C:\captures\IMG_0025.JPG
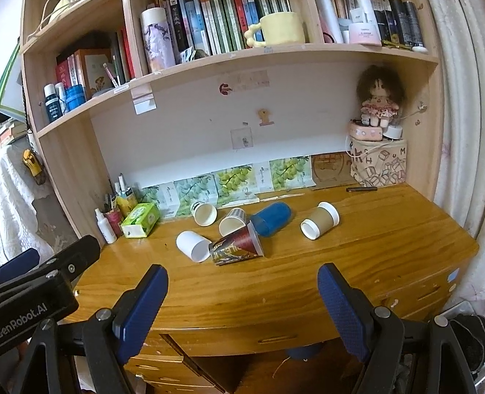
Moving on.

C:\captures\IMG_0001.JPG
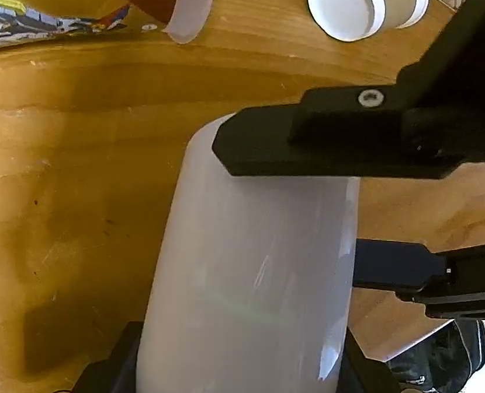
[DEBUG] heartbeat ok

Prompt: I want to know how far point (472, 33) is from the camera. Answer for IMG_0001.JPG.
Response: About 4.3 cm

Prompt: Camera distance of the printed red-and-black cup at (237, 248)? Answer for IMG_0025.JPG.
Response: About 47.7 cm

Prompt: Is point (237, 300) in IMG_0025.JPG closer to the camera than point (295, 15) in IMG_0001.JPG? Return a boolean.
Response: False

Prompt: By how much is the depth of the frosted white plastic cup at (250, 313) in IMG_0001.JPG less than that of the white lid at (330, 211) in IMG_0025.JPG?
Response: 44.2 cm

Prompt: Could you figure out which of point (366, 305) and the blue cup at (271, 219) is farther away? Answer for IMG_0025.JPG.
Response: The blue cup at (271, 219)

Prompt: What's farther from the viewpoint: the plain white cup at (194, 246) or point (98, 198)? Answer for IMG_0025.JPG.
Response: Point (98, 198)

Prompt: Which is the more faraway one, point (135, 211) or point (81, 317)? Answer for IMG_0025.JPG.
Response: Point (135, 211)

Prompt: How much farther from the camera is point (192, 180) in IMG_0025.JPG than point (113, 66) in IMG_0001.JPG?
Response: 65.8 cm

